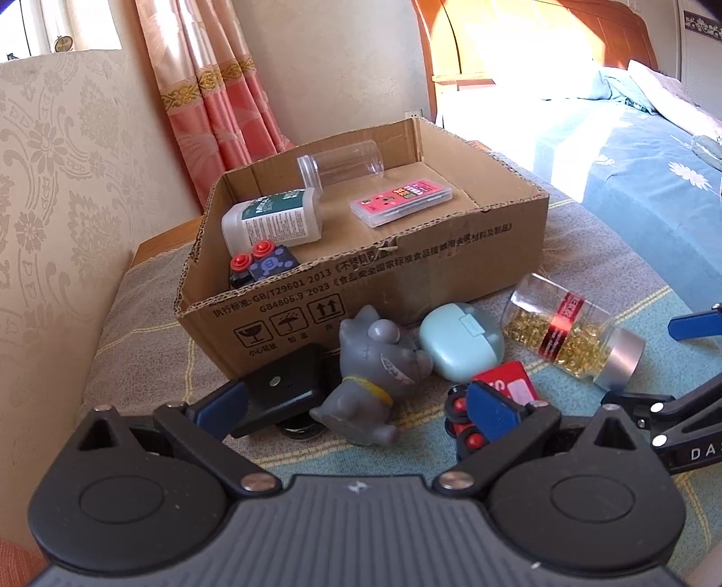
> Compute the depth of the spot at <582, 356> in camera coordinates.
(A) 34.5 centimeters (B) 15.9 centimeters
B
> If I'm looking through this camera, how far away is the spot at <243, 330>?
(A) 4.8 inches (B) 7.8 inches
B
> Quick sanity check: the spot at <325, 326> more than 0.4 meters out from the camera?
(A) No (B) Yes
A
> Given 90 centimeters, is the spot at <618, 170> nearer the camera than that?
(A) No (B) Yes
B
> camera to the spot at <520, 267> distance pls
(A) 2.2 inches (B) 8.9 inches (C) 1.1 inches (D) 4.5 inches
B
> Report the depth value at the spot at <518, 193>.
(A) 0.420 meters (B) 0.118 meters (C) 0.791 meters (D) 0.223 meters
D
